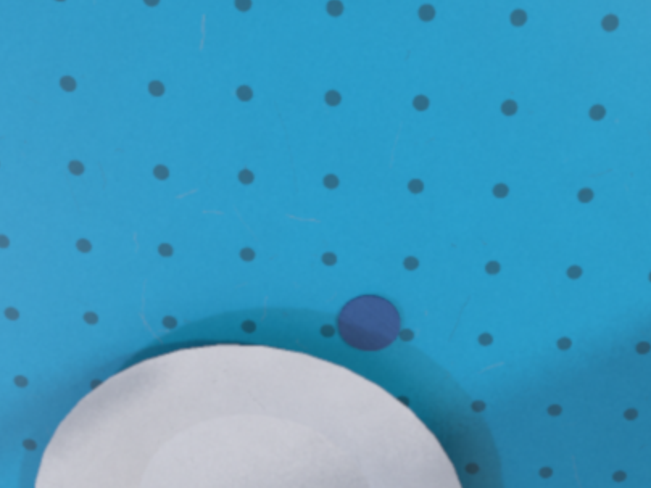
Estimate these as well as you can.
The surface at column 218, row 466 sits 35.5 centimetres from the camera.
From where the picture was taken, the plate at column 237, row 446 is about 35.0 centimetres away.
The z-distance from the camera to the surface at column 202, row 480 is 35.8 centimetres.
The estimated distance from the coin at column 369, row 322 to the plate at column 237, row 446 is 8.2 centimetres.
